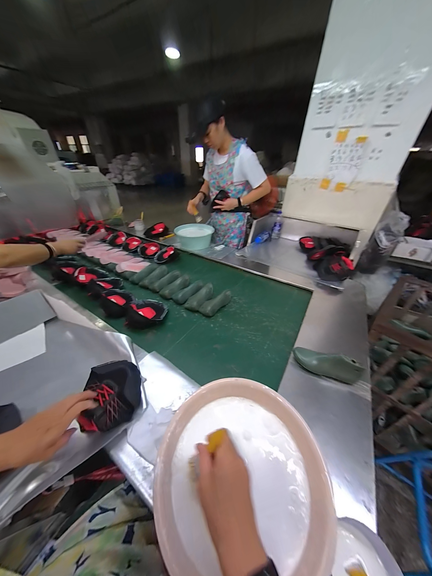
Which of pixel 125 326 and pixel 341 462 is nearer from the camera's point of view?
pixel 341 462

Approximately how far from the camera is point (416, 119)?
1.054m

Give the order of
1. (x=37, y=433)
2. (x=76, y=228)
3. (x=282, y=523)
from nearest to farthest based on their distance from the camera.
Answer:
(x=282, y=523) → (x=37, y=433) → (x=76, y=228)

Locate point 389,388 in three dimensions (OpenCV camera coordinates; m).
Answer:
(0.829, 0.480, 0.879)

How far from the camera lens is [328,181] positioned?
136.9 cm

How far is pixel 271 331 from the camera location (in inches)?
31.89

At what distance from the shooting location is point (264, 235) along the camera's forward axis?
1569mm

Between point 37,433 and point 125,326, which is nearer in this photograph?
point 37,433

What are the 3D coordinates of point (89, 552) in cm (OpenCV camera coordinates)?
(-22.6, 47.3, 32.8)

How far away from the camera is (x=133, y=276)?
3.587 ft

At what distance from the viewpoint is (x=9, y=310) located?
28.04 inches

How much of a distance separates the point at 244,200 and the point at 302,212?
0.593m

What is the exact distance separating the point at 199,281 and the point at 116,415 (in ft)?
2.213

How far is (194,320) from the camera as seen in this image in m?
0.856

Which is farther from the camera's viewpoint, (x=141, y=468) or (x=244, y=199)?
(x=244, y=199)

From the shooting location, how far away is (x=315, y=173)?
1403 millimetres

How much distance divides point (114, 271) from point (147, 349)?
69.0 centimetres

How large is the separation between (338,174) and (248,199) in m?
0.667

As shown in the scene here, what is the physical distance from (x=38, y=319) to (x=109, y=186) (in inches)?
64.13

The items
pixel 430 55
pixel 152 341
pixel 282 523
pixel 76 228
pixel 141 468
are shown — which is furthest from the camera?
pixel 76 228

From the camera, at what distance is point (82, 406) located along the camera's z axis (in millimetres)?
408

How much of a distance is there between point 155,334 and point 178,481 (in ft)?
1.614

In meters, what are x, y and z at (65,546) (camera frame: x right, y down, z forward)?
(-0.276, 0.473, 0.336)
